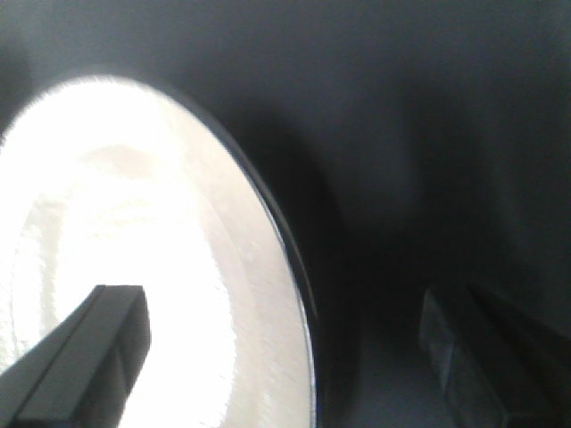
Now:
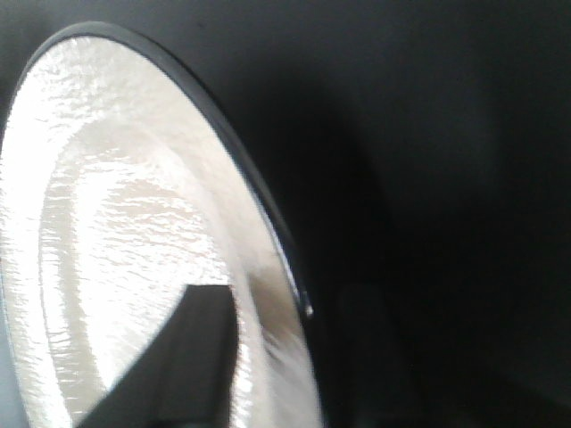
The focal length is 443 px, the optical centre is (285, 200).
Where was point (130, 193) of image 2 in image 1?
[126, 205]
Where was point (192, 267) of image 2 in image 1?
[182, 265]
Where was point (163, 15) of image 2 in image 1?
[159, 63]
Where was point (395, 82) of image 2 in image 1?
[347, 125]
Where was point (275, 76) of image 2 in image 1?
[255, 116]
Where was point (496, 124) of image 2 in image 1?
[413, 156]
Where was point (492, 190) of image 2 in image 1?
[411, 199]
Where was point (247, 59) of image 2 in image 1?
[233, 102]
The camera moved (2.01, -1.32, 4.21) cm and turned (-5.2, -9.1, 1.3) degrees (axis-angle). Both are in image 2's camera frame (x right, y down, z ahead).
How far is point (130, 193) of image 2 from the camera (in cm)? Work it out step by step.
Same point in image 1: (126, 205)
Lens distortion: small
With the camera's turn undone = (126, 205) rotated by (5.2, 9.1, -1.3) degrees = (201, 168)
Shift in x = 201 - 130 = 71 px
Pixels from centre = 201 - 285 = -84 px
Depth = (focal length · move right - pixels from centre · move ahead) / shift = (443 · 2.01 - (-84) · 4.21) / 71 = (890.43 - (-353.64)) / 71 = 1244.07 / 71 = 17.5 cm
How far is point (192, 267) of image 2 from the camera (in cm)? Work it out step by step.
Same point in image 1: (182, 265)
Lens distortion: small
With the camera's turn undone = (182, 265) rotated by (5.2, 9.1, -1.3) degrees = (256, 225)
Shift in x = 256 - 192 = 64 px
Pixels from centre = 256 - 285 = -29 px
Depth = (focal length · move right - pixels from centre · move ahead) / shift = (443 · 2.01 - (-29) · 4.21) / 64 = (890.43 - (-122.09)) / 64 = 1012.52 / 64 = 15.8 cm
